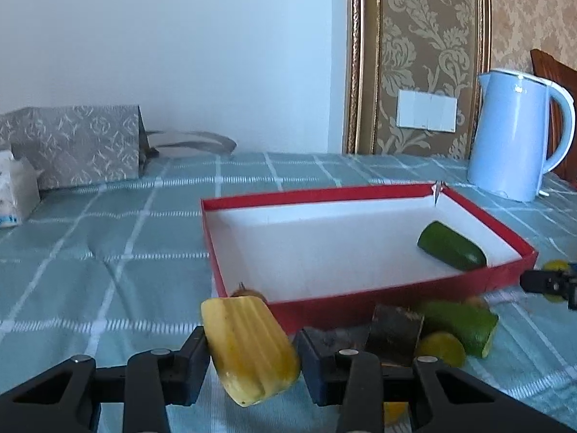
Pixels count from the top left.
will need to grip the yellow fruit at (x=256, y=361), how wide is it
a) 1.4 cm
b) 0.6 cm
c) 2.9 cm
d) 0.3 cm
c
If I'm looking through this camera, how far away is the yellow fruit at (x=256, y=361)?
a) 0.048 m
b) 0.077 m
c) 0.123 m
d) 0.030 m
c
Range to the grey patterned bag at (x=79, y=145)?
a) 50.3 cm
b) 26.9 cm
a
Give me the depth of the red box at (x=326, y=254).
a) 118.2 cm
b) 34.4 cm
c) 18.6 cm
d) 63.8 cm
b
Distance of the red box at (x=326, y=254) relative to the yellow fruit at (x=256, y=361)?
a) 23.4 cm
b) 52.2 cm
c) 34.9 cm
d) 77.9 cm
a
